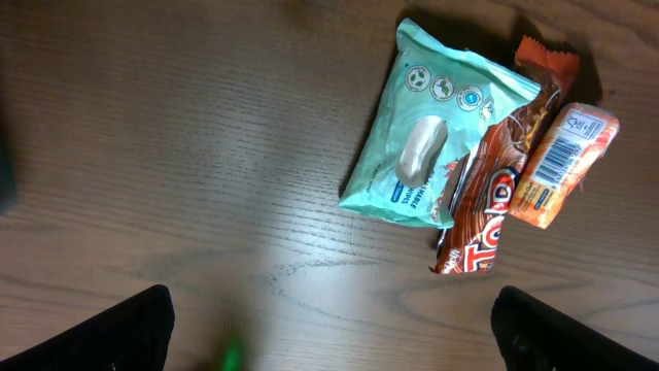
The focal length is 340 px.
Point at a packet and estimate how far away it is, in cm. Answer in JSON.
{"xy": [451, 93], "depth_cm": 17.8}
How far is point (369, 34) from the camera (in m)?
0.197
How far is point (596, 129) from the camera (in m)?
0.179
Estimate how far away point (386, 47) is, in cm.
20.1
